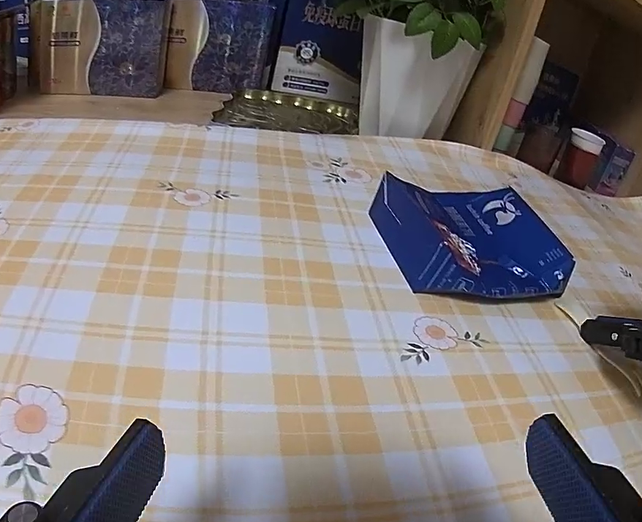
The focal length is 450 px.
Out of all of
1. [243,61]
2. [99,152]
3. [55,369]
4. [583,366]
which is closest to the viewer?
[55,369]

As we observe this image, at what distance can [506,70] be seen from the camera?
1.787 ft

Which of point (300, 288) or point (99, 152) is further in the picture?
point (99, 152)

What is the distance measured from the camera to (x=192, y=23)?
0.638 meters

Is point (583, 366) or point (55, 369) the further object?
point (583, 366)

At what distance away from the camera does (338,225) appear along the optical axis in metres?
0.369

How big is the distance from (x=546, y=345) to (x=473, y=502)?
6.10 inches

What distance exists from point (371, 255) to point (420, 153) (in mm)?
275

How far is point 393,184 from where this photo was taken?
14.45 inches

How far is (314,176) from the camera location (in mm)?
444

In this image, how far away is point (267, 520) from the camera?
163 millimetres

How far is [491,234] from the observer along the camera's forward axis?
38.1 cm

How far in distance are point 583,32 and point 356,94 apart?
578mm

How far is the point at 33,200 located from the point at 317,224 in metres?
0.239

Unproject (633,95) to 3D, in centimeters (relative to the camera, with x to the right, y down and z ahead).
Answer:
(65.0, -36.3, 73.7)

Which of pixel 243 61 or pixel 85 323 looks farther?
pixel 243 61

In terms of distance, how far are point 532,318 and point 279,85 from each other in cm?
62.8

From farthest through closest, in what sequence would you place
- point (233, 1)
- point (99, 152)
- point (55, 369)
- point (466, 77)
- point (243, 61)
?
1. point (243, 61)
2. point (233, 1)
3. point (466, 77)
4. point (99, 152)
5. point (55, 369)

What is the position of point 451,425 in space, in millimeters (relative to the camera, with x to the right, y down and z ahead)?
(70, 88, 224)

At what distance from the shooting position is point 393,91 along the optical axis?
57.8cm

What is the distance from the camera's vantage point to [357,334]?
269 millimetres

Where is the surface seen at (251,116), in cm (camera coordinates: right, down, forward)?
(-10.1, -20.9, 62.7)

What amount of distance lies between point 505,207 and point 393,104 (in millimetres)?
263
